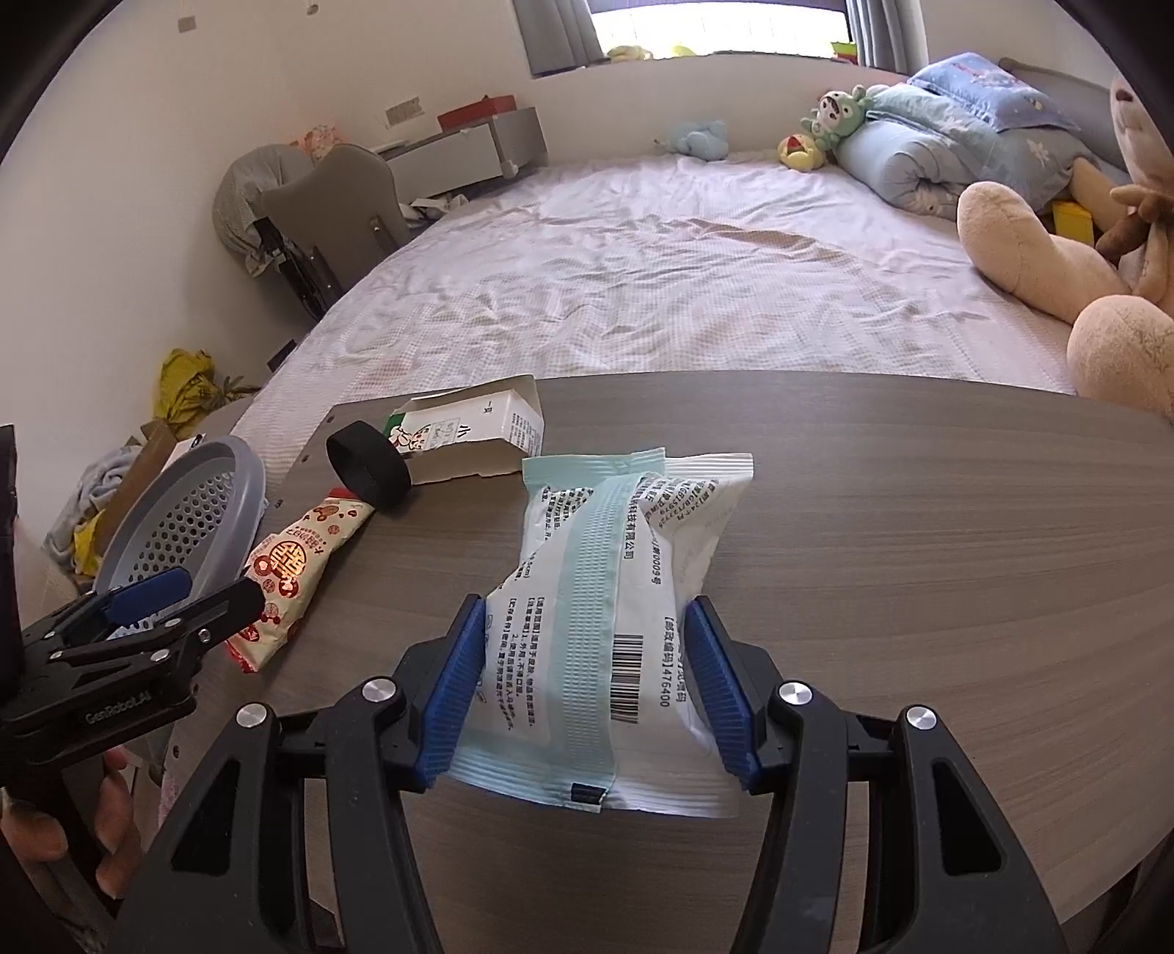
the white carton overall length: 80 mm
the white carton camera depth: 219 mm
